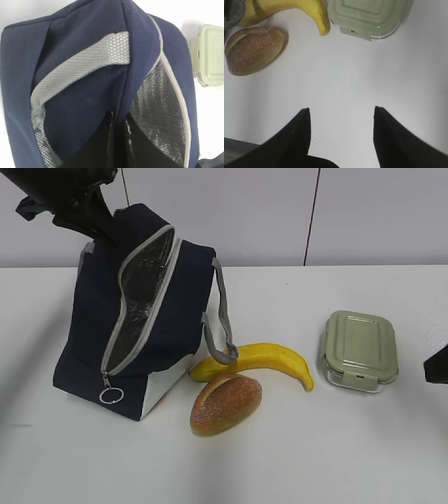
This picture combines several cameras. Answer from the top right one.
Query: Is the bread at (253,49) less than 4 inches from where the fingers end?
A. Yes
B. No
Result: B.
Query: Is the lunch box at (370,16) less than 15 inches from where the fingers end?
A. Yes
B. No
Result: A.
